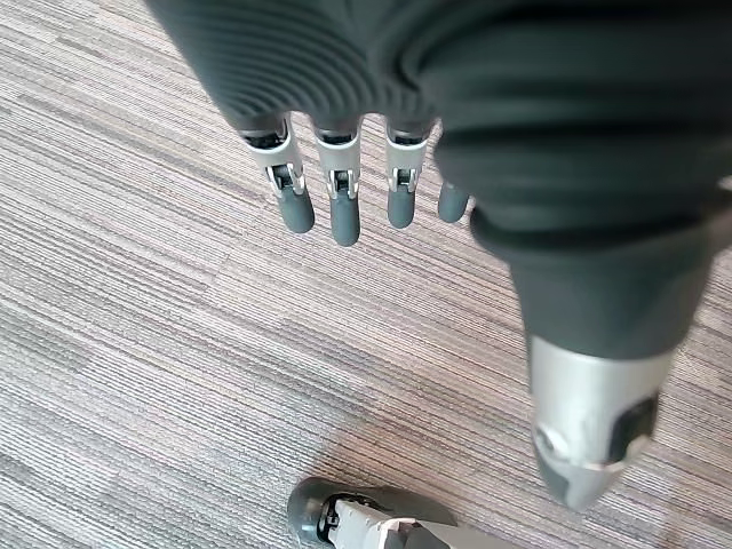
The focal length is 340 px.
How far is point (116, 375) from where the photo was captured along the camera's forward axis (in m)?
0.391

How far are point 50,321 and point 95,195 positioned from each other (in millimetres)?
172

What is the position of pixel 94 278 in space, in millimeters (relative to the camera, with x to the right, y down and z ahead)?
(-344, -7, 421)

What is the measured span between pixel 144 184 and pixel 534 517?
64.4 centimetres

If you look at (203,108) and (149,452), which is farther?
(203,108)

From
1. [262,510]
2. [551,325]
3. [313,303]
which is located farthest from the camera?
[313,303]

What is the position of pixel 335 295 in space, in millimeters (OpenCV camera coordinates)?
(-53, 15, 455)

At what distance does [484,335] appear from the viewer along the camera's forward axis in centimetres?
46.2

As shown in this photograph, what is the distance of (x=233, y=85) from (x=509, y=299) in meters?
0.471

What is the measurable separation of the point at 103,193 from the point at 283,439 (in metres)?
0.398

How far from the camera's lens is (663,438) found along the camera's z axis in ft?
1.458

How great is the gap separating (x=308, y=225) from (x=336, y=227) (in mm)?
18

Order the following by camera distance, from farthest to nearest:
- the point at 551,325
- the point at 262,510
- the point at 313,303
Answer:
the point at 313,303
the point at 262,510
the point at 551,325

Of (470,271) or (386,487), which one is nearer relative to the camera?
(386,487)

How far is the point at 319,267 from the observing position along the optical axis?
0.467m

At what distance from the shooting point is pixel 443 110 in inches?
2.10

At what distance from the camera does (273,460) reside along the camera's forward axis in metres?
0.383

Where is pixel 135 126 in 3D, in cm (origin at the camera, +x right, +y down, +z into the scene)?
(-34.9, -22.9, 50.1)

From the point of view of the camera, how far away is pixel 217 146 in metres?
0.511

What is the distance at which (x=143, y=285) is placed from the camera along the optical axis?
0.426 meters

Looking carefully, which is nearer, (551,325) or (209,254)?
(551,325)

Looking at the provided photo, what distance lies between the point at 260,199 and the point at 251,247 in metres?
0.076

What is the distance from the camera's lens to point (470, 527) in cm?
38.1
